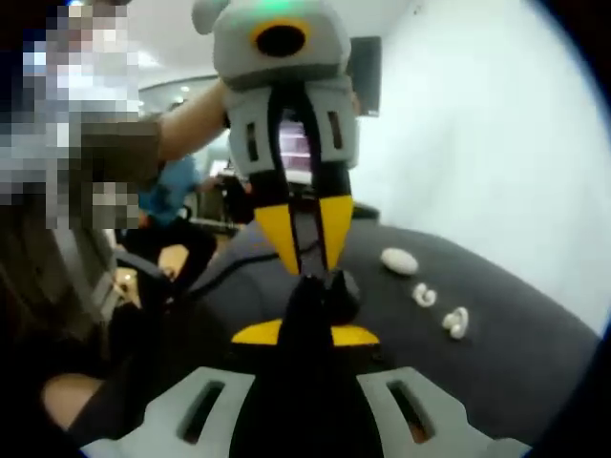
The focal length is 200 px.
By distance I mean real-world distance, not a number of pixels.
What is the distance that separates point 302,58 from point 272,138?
5.4 cm

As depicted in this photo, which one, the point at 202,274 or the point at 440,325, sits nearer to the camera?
the point at 440,325

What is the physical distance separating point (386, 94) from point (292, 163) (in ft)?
3.827

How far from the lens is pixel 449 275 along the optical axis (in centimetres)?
28.4

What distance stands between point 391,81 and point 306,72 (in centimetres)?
162.3

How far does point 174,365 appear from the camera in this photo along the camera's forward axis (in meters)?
0.078

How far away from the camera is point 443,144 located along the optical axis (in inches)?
27.62

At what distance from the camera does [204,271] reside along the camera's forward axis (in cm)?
19.6

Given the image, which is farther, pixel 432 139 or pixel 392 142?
pixel 392 142

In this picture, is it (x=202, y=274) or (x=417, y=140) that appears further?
(x=417, y=140)

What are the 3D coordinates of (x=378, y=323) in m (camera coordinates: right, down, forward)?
(0.062, 0.080, 0.153)

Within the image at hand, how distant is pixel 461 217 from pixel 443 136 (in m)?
0.386

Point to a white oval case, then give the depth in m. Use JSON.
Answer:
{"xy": [399, 260], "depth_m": 0.265}

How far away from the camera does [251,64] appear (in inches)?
3.05

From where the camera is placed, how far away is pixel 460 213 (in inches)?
24.15

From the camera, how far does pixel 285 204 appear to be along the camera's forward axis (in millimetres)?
118

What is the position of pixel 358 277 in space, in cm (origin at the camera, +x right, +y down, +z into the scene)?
(6.6, 5.9, 24.5)

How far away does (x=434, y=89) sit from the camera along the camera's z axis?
688 mm
